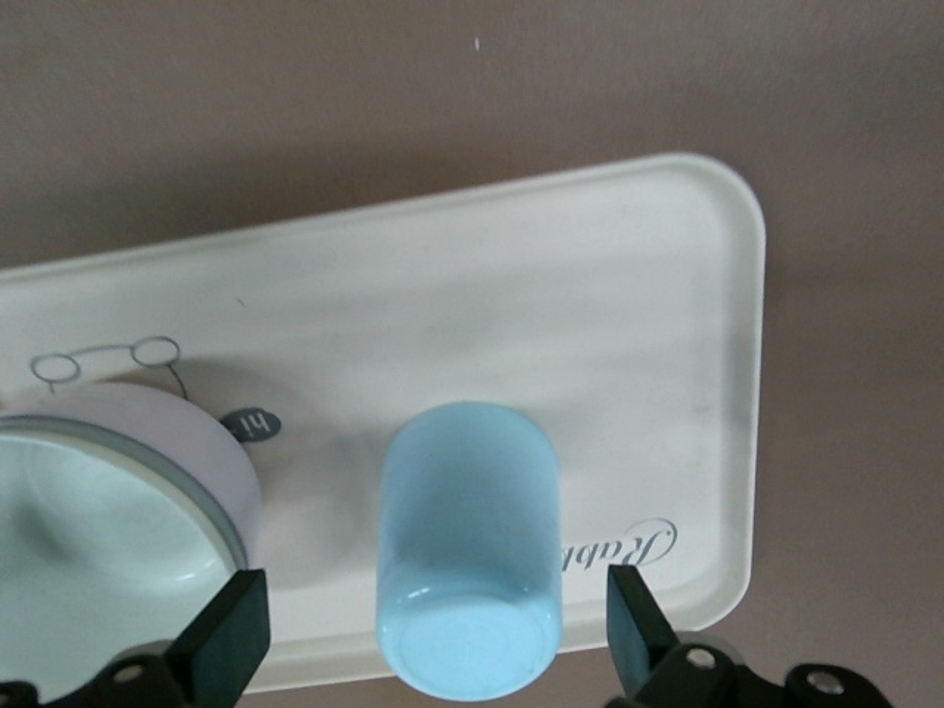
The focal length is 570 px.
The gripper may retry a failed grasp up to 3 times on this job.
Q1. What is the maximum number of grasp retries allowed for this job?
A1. 3 retries

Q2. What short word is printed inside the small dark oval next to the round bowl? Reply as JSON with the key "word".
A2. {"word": "hi"}

Q3. Along the approach direction, how far must the gripper still advance to reach the tray @ <620, 326>? I need it in centimetres. Format: JSON
A3. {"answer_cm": 5.7}

Q4. Starting from the current fingertip position, how should the arm move in the gripper frame to reach the light blue cup @ <469, 553>? I need it in centimetres. Format: JSON Positive means right and up and forward.
A4. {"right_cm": 0.8, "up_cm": 0.7, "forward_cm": -0.1}

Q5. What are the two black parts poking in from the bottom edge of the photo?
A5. They are the fingers of the gripper.

Q6. The gripper must shift which way to line up with the tray @ <620, 326>, left or right? Format: JSON
A6. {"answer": "right"}

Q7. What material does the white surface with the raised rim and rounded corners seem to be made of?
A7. It seems to be made of smooth plastic.

Q8. to point at the white bowl @ <126, 494> how must the gripper move in left right and up down
I need it in centimetres. Format: JSON Count right and up as positive.
A8. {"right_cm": -12.9, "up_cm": 0.4}

